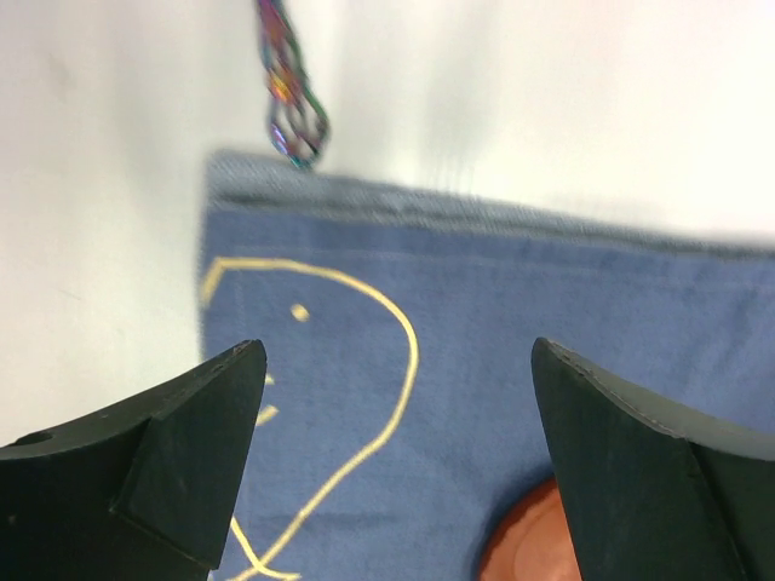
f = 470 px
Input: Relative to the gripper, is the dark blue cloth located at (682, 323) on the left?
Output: no
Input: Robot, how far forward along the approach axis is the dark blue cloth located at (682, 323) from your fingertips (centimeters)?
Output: 9 cm
